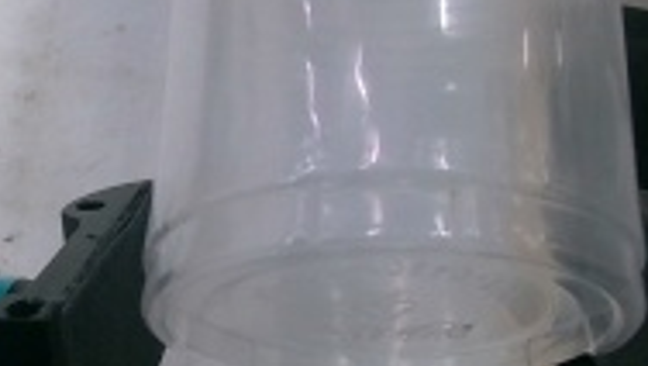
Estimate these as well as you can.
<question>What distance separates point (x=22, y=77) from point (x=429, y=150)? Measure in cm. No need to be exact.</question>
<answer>About 19 centimetres</answer>
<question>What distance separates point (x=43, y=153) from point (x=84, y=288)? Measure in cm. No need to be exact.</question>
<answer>About 15 centimetres</answer>
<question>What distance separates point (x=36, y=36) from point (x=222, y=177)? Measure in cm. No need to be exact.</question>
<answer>About 18 centimetres</answer>
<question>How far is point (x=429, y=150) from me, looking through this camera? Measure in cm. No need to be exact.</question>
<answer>About 8 centimetres</answer>
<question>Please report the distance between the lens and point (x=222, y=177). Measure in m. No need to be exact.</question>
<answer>About 0.08 metres</answer>
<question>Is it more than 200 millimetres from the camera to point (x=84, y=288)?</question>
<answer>No</answer>
